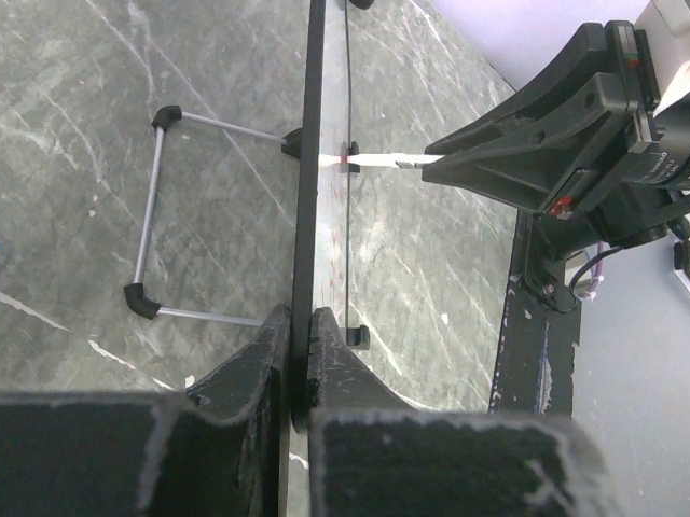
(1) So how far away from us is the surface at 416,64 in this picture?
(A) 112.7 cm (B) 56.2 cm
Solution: (B) 56.2 cm
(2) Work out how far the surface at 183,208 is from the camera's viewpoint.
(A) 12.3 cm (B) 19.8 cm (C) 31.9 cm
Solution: (C) 31.9 cm
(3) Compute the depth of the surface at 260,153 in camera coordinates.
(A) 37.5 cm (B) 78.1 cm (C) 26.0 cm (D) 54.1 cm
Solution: (A) 37.5 cm
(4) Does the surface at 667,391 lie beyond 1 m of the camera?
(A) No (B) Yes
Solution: (A) No
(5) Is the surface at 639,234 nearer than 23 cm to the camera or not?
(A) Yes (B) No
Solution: (B) No
